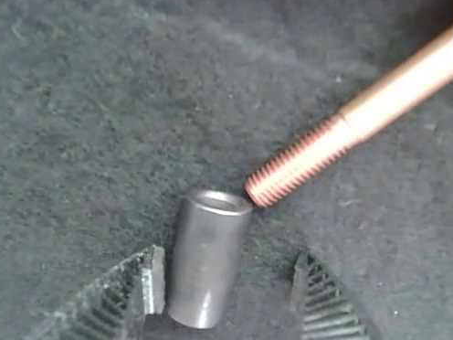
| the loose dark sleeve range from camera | 11.1 cm |
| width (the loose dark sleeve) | 1.9 cm |
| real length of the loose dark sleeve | 3.9 cm |
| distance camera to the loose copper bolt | 10.3 cm |
